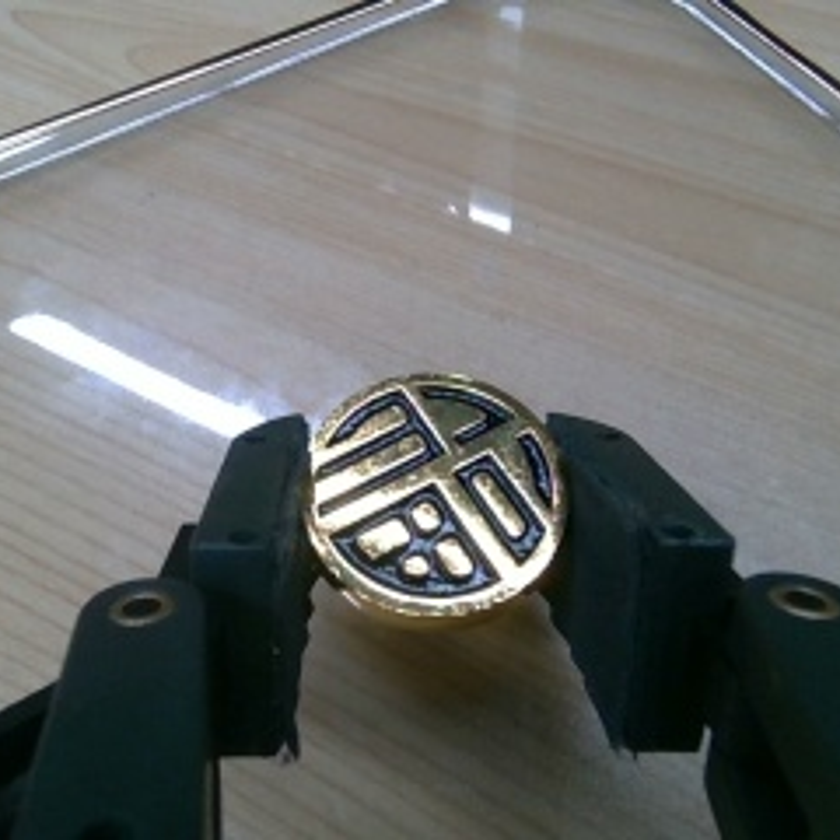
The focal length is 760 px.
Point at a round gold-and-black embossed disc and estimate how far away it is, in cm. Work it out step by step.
Position in the image: (435, 516)
Endpoints: (309, 500), (565, 500)
Span in the image = 565 - 309 = 256 px
Physical span ~ 2.7 cm
Depth = focal length * physical span / span in the image = 760 * 2.7 / 256 = 8.0 cm
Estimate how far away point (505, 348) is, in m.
0.140
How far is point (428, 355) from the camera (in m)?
0.140
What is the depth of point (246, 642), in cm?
7.0
